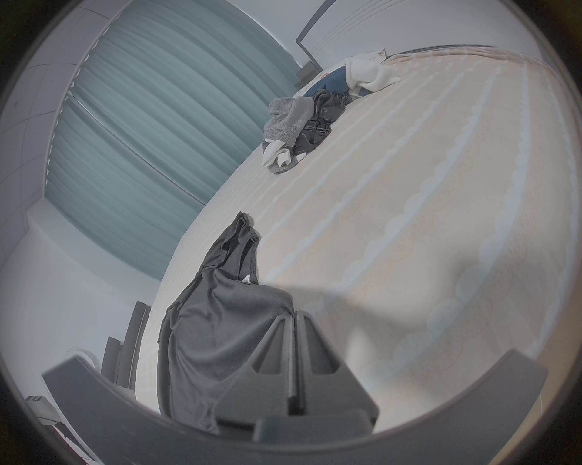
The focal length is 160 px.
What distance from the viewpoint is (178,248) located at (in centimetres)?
115.7

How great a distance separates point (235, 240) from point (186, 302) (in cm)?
24.0

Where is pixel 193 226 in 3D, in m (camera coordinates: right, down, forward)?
(-0.763, -0.049, 1.116)

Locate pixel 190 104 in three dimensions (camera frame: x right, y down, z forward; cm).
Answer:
(-90.0, -115.8, 101.8)

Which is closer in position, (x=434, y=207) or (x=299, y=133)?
(x=434, y=207)

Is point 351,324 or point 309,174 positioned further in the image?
point 309,174

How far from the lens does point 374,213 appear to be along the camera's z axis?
148mm

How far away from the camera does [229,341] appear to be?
0.170 m

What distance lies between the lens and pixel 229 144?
1.339 m

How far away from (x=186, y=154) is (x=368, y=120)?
5.386ft

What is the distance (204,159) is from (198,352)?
163.7cm

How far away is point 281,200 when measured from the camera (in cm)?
30.2

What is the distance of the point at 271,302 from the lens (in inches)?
5.84

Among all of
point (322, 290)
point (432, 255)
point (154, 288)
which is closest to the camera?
point (432, 255)

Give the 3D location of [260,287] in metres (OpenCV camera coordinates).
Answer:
(-0.033, 0.061, 0.168)

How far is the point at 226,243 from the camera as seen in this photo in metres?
0.314

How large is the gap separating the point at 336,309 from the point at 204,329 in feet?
0.782

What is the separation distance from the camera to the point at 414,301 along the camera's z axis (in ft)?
0.285

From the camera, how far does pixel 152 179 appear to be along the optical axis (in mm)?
1277

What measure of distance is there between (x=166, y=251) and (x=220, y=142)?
62.81 inches

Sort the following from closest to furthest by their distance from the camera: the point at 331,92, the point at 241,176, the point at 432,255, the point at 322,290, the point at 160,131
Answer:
the point at 432,255
the point at 322,290
the point at 331,92
the point at 241,176
the point at 160,131

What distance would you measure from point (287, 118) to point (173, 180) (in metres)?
1.637

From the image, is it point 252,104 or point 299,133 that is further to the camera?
point 252,104
